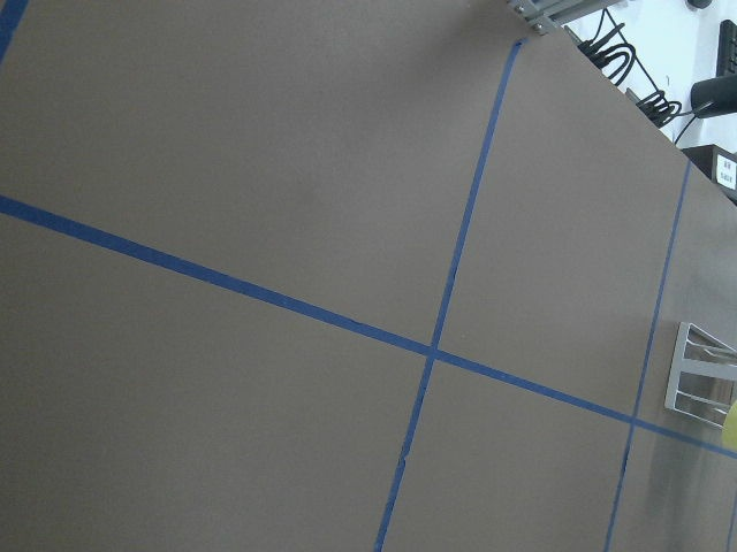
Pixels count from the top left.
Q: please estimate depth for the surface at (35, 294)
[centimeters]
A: 33.1 cm
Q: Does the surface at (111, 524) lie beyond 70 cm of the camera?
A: no
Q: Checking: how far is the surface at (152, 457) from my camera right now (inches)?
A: 14.7 in
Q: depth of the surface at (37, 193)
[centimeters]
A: 33.0 cm
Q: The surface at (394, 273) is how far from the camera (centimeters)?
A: 49.1 cm
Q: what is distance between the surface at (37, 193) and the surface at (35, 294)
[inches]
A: 2.5 in
